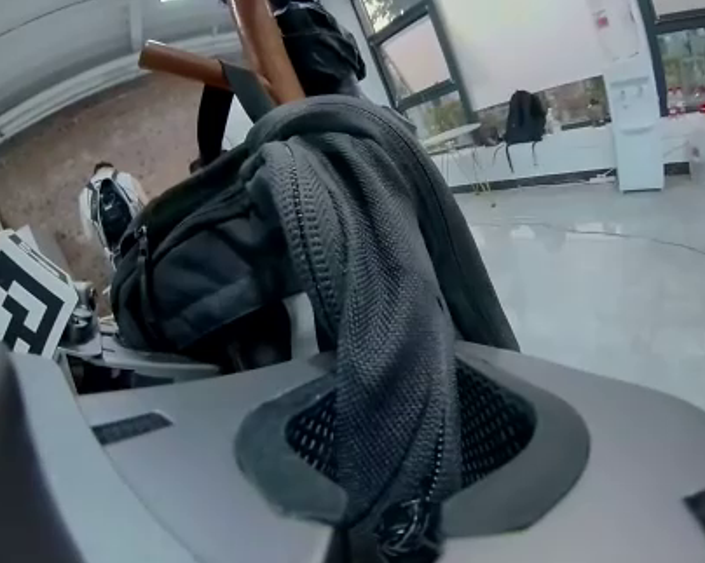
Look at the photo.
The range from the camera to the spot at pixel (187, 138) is 2.37 meters.
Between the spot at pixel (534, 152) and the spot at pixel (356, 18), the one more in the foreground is the spot at pixel (534, 152).
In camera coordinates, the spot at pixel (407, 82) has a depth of 2.22 meters.
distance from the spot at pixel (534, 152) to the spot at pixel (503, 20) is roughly 1.16 meters
